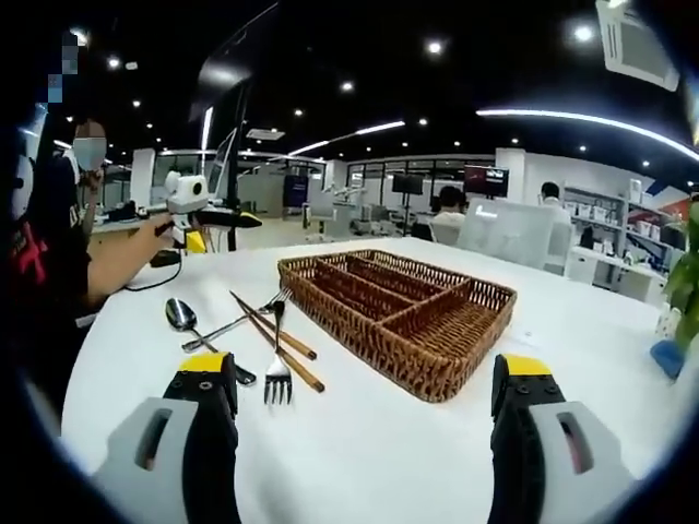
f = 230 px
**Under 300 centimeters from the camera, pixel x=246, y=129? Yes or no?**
no

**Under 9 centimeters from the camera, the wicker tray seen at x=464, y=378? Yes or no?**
no

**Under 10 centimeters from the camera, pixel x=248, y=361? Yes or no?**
no

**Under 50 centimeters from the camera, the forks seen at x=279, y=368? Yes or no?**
yes

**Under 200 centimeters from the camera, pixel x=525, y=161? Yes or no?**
no

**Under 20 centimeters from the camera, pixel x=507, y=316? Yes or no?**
no

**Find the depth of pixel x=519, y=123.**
around 302 centimeters

